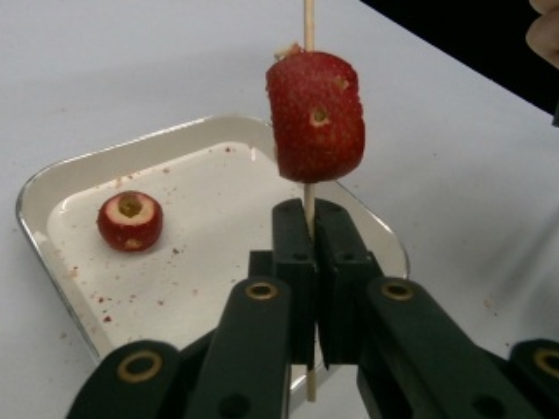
Operator: Does the white tray located at column 151, row 294 need to be pushed right or left to be horizontally centred in the photo?
Robot: right
Operator: To reach the red cored fruit located at column 130, row 213 in this image, which way should the white tray located at column 151, row 294 go vertically?
Robot: up
Operator: Is the red cored fruit located at column 130, row 213 less than 5.3 centimetres wide?
Robot: Yes.
